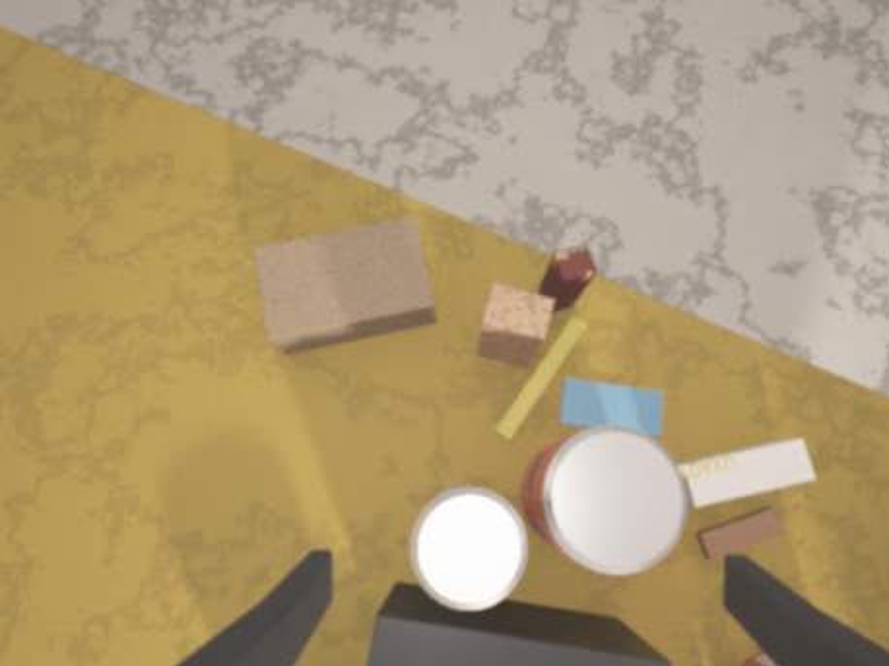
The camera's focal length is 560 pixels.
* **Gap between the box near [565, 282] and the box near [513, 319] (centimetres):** 1.9
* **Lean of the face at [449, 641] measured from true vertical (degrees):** 90
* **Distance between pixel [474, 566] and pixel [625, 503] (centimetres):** 8.4
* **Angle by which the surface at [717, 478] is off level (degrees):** 0
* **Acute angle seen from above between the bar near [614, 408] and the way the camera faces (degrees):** 78
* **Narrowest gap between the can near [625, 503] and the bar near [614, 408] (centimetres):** 1.0
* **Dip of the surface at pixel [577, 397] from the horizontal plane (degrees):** 0
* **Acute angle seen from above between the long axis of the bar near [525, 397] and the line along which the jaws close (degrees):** 56
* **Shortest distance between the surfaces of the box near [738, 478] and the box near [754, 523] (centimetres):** 1.5
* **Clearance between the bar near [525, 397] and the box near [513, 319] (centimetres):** 0.7
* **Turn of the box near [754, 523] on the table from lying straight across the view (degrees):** 17
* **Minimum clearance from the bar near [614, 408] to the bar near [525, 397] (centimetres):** 0.9
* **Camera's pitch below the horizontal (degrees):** 75
